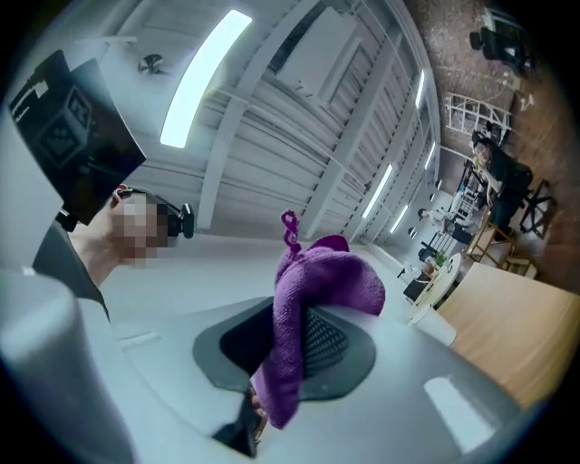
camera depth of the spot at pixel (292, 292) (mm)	88
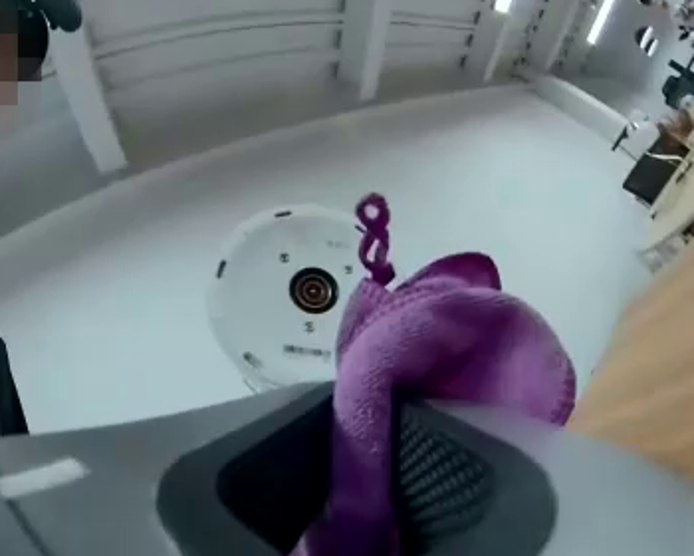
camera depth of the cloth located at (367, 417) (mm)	91
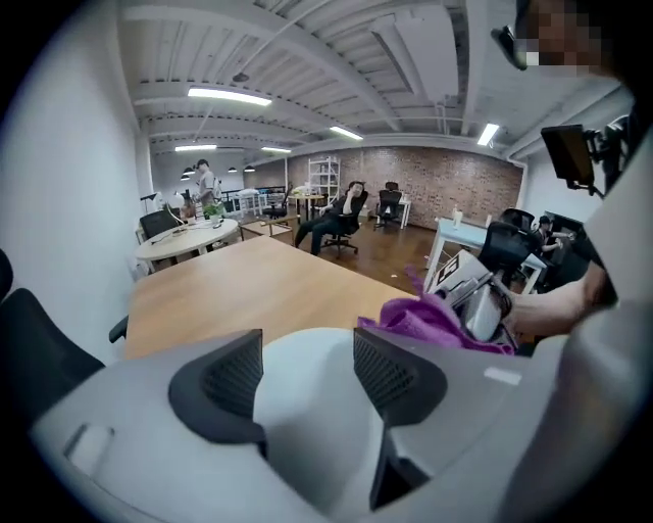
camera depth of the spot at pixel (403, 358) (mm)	57
